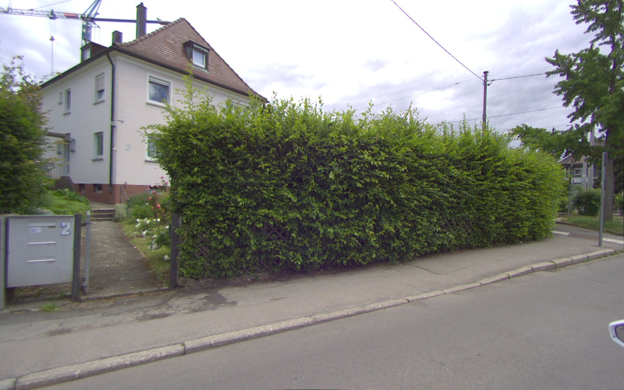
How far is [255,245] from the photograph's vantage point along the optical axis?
554 cm

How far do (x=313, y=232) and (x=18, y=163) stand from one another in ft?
15.1

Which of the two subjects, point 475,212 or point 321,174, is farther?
point 475,212

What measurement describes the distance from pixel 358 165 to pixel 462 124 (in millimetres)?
3516

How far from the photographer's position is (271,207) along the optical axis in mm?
5766

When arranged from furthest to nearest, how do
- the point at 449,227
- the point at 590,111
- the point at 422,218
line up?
the point at 590,111, the point at 449,227, the point at 422,218

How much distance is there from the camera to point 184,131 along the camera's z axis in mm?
5126

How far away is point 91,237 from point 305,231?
21.1 feet

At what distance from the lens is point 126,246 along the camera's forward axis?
7694 mm

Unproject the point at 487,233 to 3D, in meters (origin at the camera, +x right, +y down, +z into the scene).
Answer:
(4.99, 1.00, 9.21)

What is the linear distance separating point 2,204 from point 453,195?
8784 mm

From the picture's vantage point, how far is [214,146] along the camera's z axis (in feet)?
17.4

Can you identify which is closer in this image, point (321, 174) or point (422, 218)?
point (321, 174)

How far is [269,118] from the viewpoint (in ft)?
18.9

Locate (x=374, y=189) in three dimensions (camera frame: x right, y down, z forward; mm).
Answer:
(1289, -157, 6842)

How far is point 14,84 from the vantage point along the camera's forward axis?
4.71m

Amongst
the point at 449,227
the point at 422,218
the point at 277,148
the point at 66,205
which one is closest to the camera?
the point at 277,148

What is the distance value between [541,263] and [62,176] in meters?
22.8

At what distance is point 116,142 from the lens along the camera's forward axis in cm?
1524

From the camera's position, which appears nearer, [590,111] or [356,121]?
[356,121]

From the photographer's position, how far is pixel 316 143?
616 centimetres

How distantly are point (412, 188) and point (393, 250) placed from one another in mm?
1490

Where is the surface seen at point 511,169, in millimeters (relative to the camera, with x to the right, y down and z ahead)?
(5883, -793, 9579)
